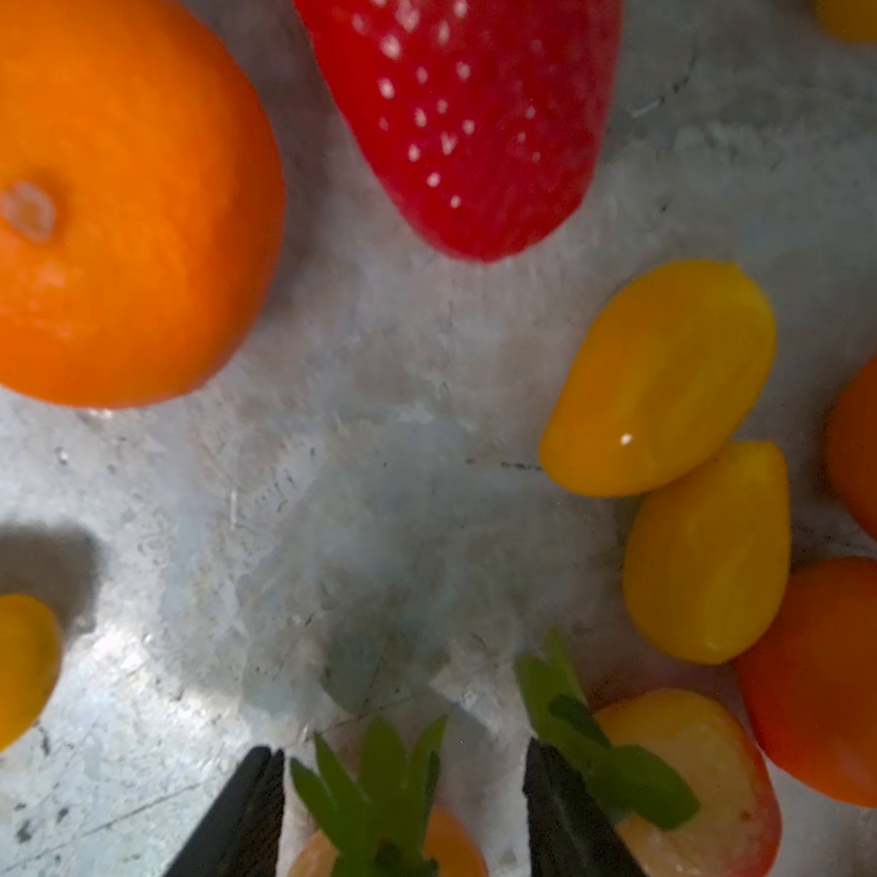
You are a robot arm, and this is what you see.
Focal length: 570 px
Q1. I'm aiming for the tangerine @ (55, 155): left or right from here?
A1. Left, I think.

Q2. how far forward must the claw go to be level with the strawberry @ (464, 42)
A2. 0.7 centimetres forward.

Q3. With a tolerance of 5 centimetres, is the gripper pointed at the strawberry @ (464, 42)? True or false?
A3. False

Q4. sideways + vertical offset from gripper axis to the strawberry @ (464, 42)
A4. Go 0.7 centimetres right and 9.7 centimetres up.

